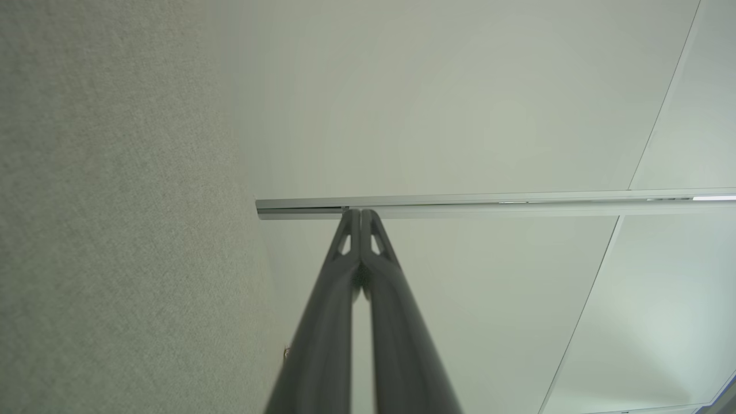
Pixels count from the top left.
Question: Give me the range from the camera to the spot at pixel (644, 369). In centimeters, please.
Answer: It's roughly 91.1 cm from the lens.

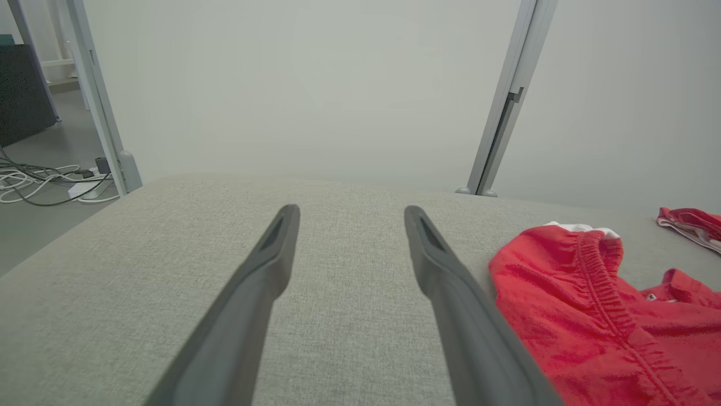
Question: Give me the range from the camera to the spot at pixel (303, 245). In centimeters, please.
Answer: It's roughly 29.5 cm from the lens.

